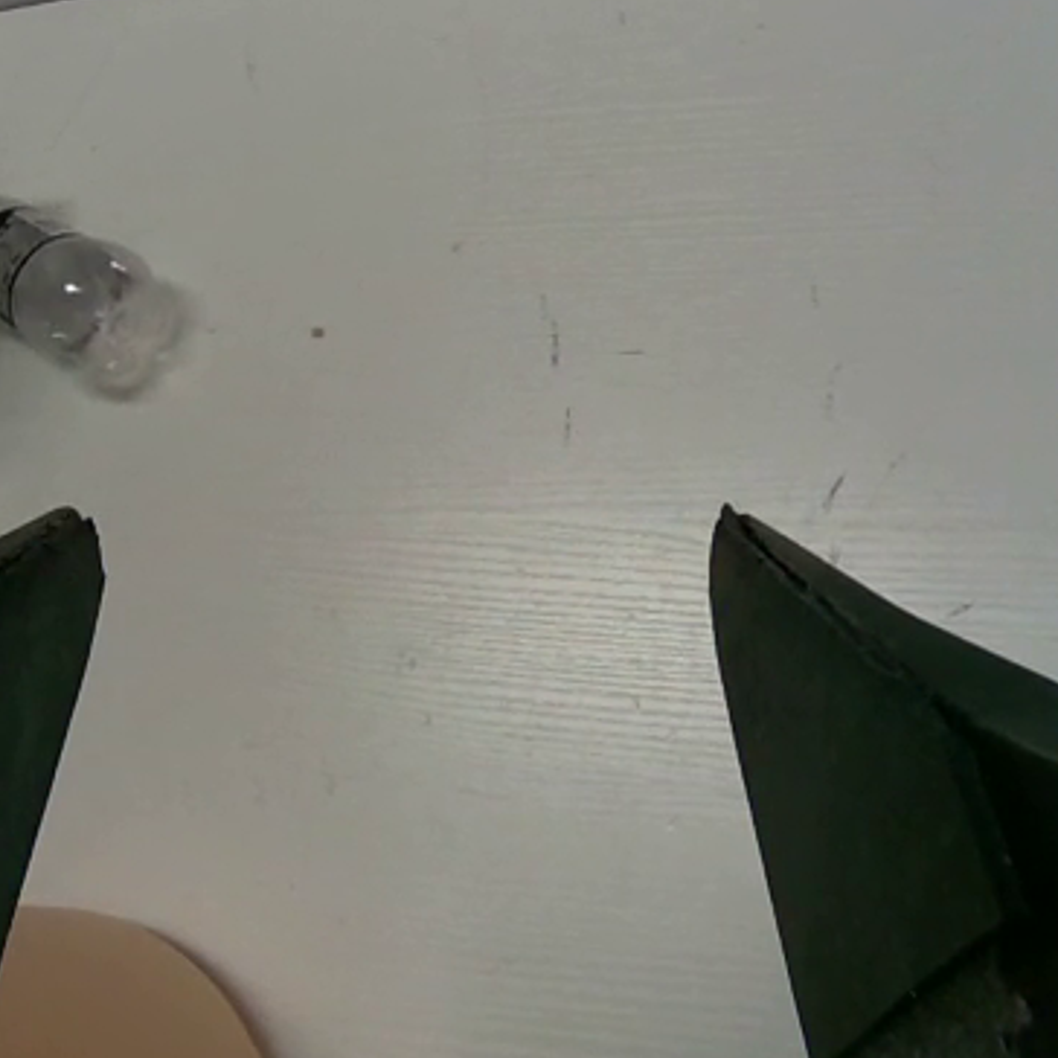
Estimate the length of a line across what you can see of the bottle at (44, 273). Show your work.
Actual size: about 5.6 cm
Opposite edges: (11, 326), (73, 231)
Size in pixels = sqrt((73 - 11)^2 + (326 - 231)^2) = 113 px
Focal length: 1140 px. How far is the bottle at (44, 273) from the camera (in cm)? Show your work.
Distance = focal length * actual size / size in pixels = 1140 * 5.6 / 113 = 56.5 cm
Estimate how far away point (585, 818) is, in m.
0.412
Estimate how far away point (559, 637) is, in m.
0.437
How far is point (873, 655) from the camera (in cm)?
9.8
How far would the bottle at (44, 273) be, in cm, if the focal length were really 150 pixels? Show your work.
Distance = focal length * actual size / size in pixels = 150 * 5.6 / 113 = 7.4 cm
